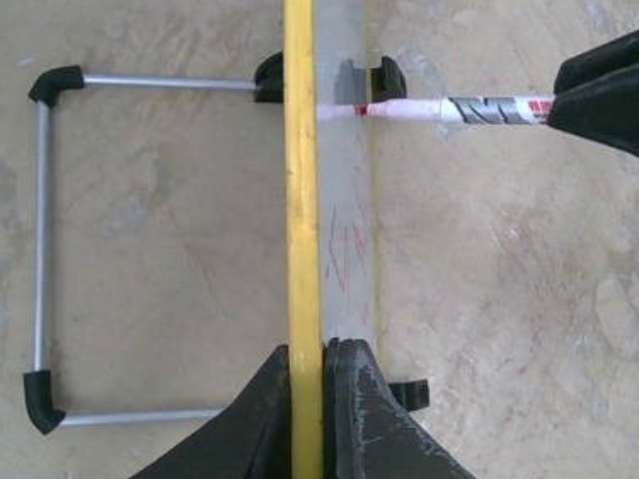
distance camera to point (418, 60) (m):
0.378
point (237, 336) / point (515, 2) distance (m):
0.235
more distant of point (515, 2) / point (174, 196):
point (515, 2)
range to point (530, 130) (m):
0.387
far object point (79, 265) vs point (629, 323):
point (629, 323)
